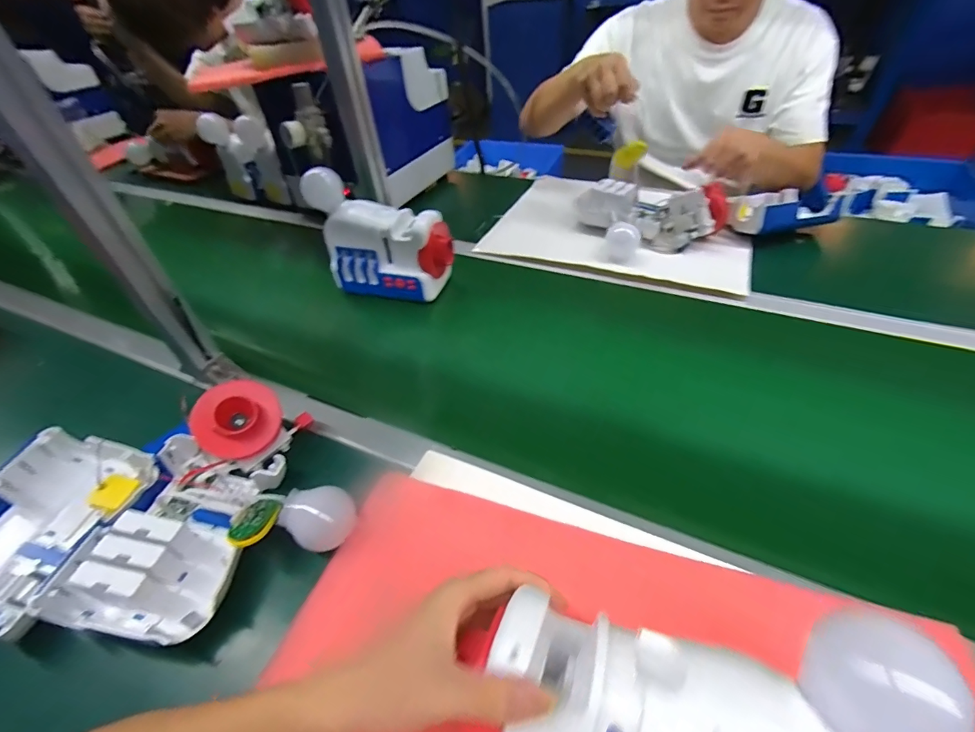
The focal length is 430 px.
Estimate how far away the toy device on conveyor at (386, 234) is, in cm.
66.5
